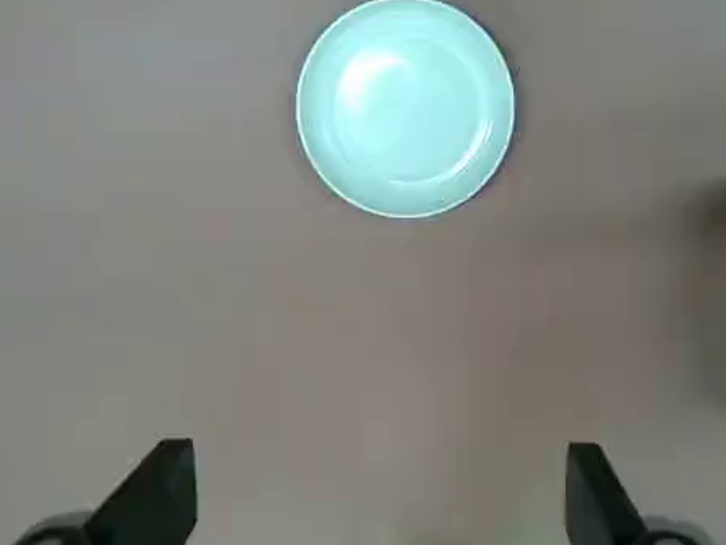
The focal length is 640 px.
Please tell me the depth of the plate at pixel (404,105) as seen from the camera. A rough figure will do. I'd say 23 inches.
which one closer to camera, the point at (116,509) or the point at (129,246)? Should be the point at (116,509).
Which has the lower depth value, the point at (79,457) or the point at (154,133)? The point at (154,133) sits closer.
Looking at this photo, what's the depth of the point at (224,506)? A rough figure will do. Close to 30 inches.
Distance from camera: which is greater, the point at (515,107) or the point at (187,355)? the point at (187,355)
